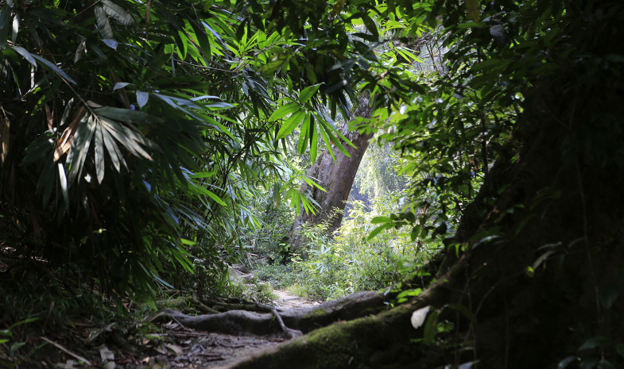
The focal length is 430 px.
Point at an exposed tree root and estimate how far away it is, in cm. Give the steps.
Pixel: (285, 317)
Edges: (164, 315), (385, 307)
Size in the image = √((385 − 164)² + (315 − 307)²) = 221 px
Physical size ≈ 145.1 cm
Distance from the camera = focal length × physical size / size in the image = 430 × 145.1 / 221 = 282.3 cm
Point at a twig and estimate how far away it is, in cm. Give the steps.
Pixel: (67, 351)
Edges: (40, 336), (90, 363)
Size in the image = √((90 − 40)² + (363 − 336)²) = 57 px
Physical size ≈ 28.0 cm
Distance from the camera = focal length × physical size / size in the image = 430 × 28.0 / 57 = 211.2 cm
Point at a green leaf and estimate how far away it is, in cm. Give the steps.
Pixel: (127, 115)
Edges: (93, 110), (163, 121)
Size in the image = √((163 − 93)² + (121 − 110)²) = 71 px
Physical size ≈ 32.4 cm
Distance from the camera = focal length × physical size / size in the image = 430 × 32.4 / 71 = 196.2 cm
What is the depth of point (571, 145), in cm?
154.5
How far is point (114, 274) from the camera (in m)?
2.34
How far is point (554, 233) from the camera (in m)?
1.77
